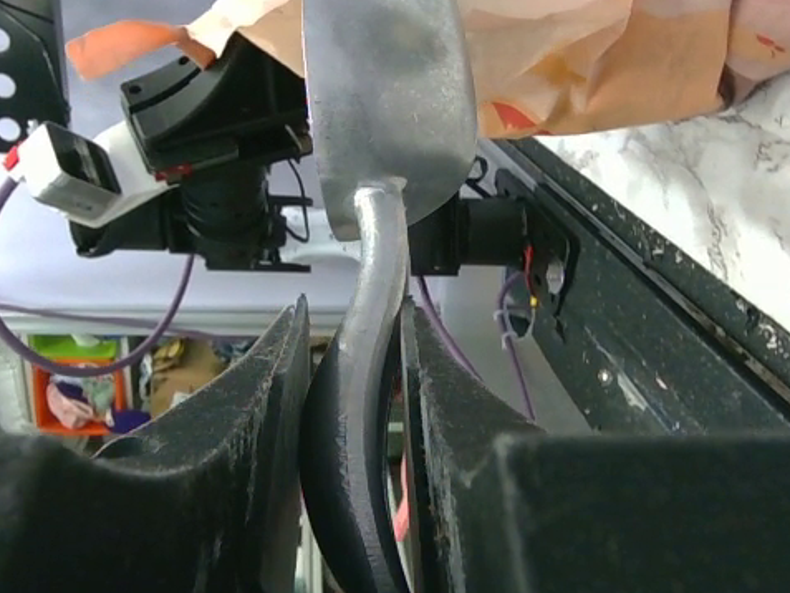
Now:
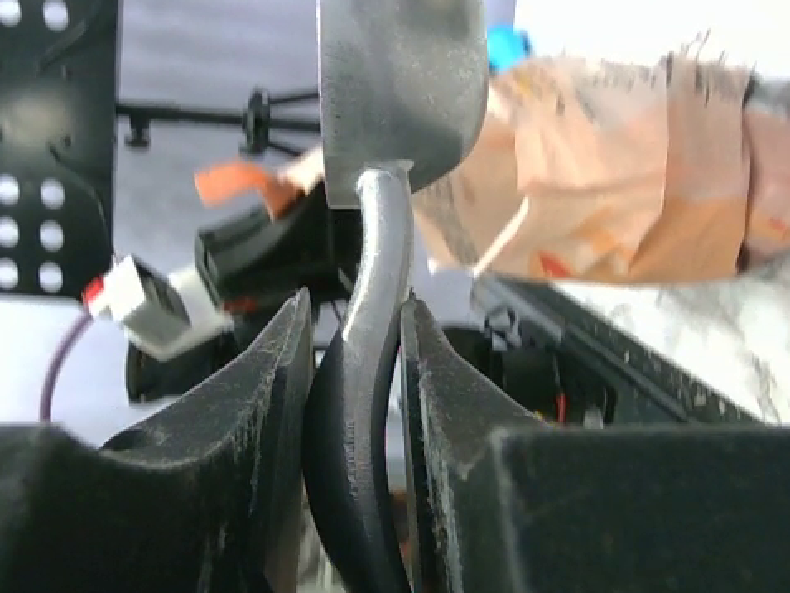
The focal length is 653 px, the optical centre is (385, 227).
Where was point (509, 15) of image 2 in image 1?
out of view
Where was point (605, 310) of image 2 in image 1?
[575, 158]
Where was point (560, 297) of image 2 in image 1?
[538, 145]
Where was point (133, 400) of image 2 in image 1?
[82, 252]
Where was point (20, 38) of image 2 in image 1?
out of view
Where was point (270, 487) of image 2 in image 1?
on the gripper
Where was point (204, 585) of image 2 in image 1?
on the gripper
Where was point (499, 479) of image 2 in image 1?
on the gripper
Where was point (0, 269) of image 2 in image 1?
out of view
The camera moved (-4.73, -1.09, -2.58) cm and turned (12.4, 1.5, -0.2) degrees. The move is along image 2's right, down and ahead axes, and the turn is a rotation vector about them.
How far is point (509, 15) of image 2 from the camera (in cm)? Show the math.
Match in image 1: out of view, so can't triangulate
Estimated depth ≈ 83.1 cm
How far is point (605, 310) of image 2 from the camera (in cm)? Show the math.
Match in image 1: (575, 158)
Lens distortion: small
Corrected for the turn = (575, 158) rotated by (-12.4, -1.5, 0.2) degrees = (557, 301)
Shift in x = 557 - 605 = -48 px
Pixels from centre = 557 - 385 = 172 px
Depth = (focal length × move right - pixels from centre × move ahead) / shift = (653 × (-4.73) - 172 × (-2.58)) / (-48) = (-3088.69 - (-443.76)) / (-48) = -2644.93 / (-48) = 55.1 cm
